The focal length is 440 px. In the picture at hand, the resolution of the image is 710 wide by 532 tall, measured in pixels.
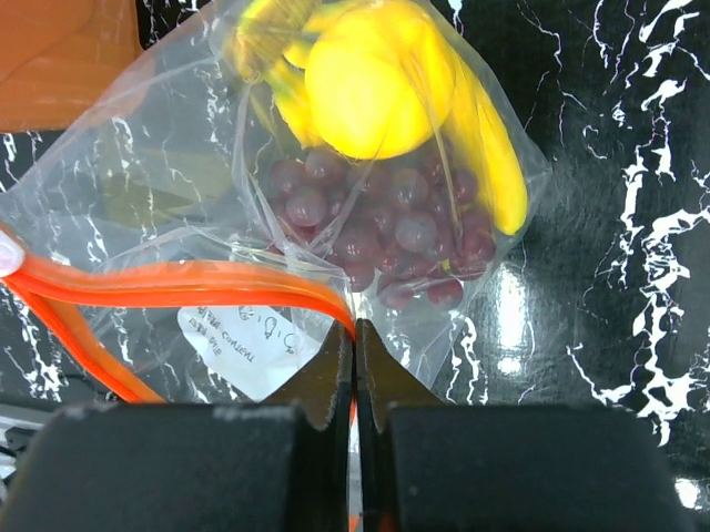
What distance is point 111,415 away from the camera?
3.4cm

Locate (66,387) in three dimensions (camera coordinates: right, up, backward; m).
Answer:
(-0.338, -0.135, -0.495)

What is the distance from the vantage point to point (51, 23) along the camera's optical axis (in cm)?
25.0

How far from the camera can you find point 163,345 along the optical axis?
0.42 metres

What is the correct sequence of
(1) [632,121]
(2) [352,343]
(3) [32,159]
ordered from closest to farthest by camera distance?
(2) [352,343] → (1) [632,121] → (3) [32,159]

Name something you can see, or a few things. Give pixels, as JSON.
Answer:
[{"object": "red-orange zipper strip", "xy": [189, 283]}]

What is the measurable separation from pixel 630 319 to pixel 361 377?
264 mm

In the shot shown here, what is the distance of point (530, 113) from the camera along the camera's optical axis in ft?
0.89

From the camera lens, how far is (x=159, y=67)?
13.00 inches

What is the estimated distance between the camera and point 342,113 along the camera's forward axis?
0.697 ft

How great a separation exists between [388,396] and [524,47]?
0.847 ft

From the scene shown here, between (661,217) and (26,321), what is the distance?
0.61m

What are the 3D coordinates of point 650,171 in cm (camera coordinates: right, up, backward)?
(17.6, 6.0, -26.0)

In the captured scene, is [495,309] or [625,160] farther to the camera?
[495,309]

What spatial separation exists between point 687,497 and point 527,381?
13.7cm

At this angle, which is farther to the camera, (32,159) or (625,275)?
(32,159)

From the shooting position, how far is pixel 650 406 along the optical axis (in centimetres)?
29.8

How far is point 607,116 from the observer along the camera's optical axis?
0.849 feet
